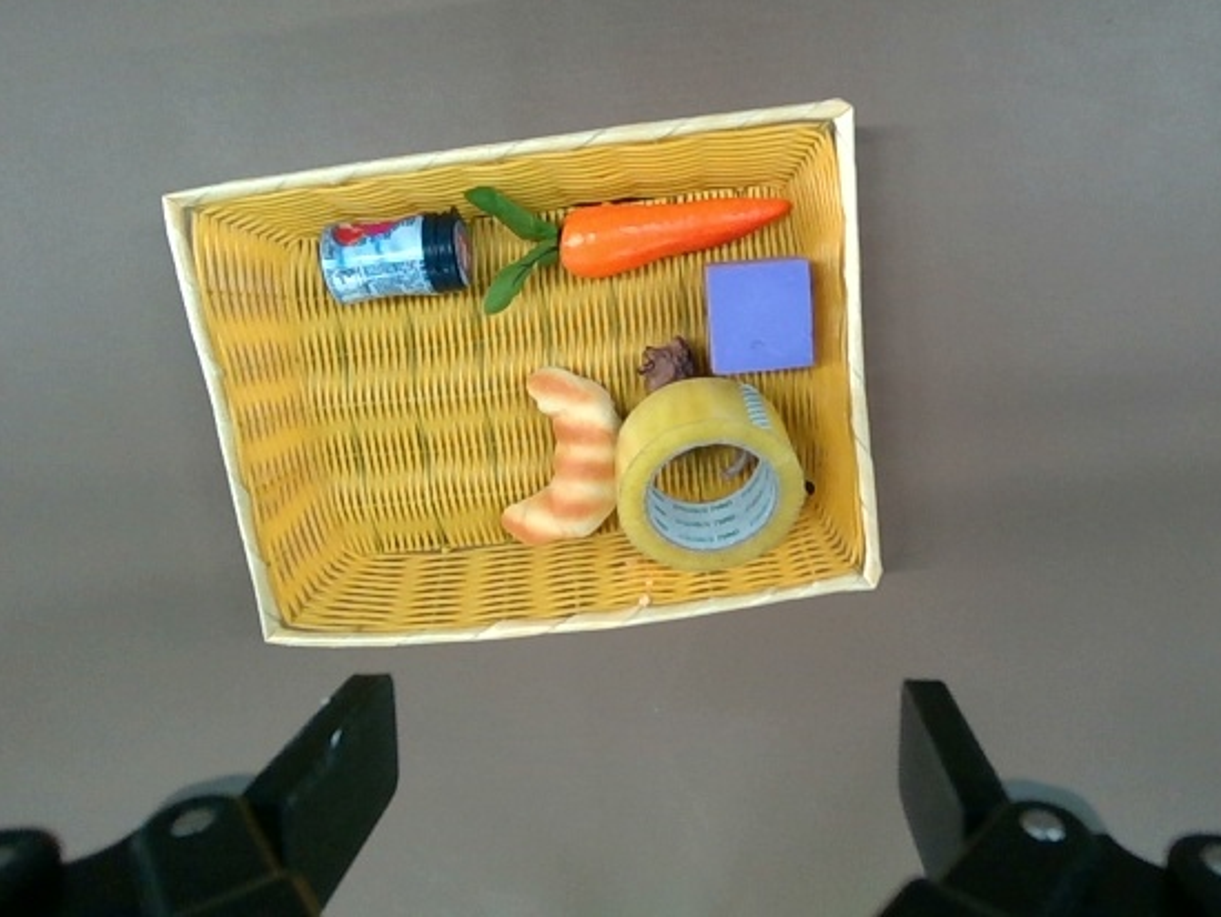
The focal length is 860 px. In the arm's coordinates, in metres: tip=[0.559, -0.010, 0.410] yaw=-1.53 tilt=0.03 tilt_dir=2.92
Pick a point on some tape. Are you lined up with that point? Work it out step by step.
Tape: pixel (704, 411)
Going straight down, the gripper lands at: (694, 405)
Error right in the image ≈ 0.007 m
Error up in the image ≈ -0.003 m
Image right, in the arm's axes = (cos(yaw), sin(yaw)) = (cos(-1.53), sin(-1.53)) = (0.041, -0.999)
Image up, in the arm's axes = (-sin(yaw), cos(yaw)) = (0.999, 0.041)
Move = error right × image right + error up × image up = 0.007 × (0.041, -0.999) + (-0.003) × (0.999, 0.041) = (-0.003, -0.007) m
Goal = tip + move = (0.559, -0.010) + (-0.003, -0.007) = (0.556, -0.017) m
Distance to move = √((-0.003)² + (-0.007)²) = 0.008 m
Lined up (within 0.02 m)? 0.008 < 0.02, so yes
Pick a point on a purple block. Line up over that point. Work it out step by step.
Purple block: pixel (760, 300)
Going straight down, the gripper lands at: (694, 405)
Error right in the image ≈ 0.039 m
Error up in the image ≈ 0.058 m
Image right, in the arm's axes = (cos(yaw), sin(yaw)) = (cos(-1.53), sin(-1.53)) = (0.041, -0.999)
Image up, in the arm's axes = (-sin(yaw), cos(yaw)) = (0.999, 0.041)
Move = error right × image right + error up × image up = 0.039 × (0.041, -0.999) + 0.058 × (0.999, 0.041) = (0.060, -0.037) m
Goal = tip + move = (0.559, -0.010) + (0.060, -0.037) = (0.619, -0.047) m
Distance to move = √(0.060² + (-0.037)²) = 0.070 m
Lined up before moving (within 0.02 m)? 0.070 ≥ 0.02, so no
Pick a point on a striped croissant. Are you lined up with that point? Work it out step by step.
Striped croissant: pixel (571, 505)
Going straight down, the gripper lands at: (694, 405)
Error right in the image ≈ -0.079 m
Error up in the image ≈ -0.070 m
Image right, in the arm's axes = (cos(yaw), sin(yaw)) = (cos(-1.53), sin(-1.53)) = (0.041, -0.999)
Image up, in the arm's axes = (-sin(yaw), cos(yaw)) = (0.999, 0.041)
Move = error right × image right + error up × image up = -0.079 × (0.041, -0.999) + (-0.070) × (0.999, 0.041) = (-0.073, 0.076) m
Goal = tip + move = (0.559, -0.010) + (-0.073, 0.076) = (0.486, 0.066) m
Distance to move = √((-0.073)² + 0.076²) = 0.105 m
Lined up (within 0.02 m)? 0.105 ≥ 0.02, so no
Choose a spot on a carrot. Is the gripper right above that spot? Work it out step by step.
Carrot: pixel (611, 238)
Going straight down, the gripper lands at: (694, 405)
Error right in the image ≈ -0.048 m
Error up in the image ≈ 0.095 m
Image right, in the arm's axes = (cos(yaw), sin(yaw)) = (cos(-1.53), sin(-1.53)) = (0.041, -0.999)
Image up, in the arm's axes = (-sin(yaw), cos(yaw)) = (0.999, 0.041)
Move = error right × image right + error up × image up = -0.048 × (0.041, -0.999) + 0.095 × (0.999, 0.041) = (0.093, 0.052) m
Goal = tip + move = (0.559, -0.010) + (0.093, 0.052) = (0.652, 0.042) m
Distance to move = √(0.093² + 0.052²) = 0.107 m
Lined up (within 0.02 m)? 0.107 ≥ 0.02, so no
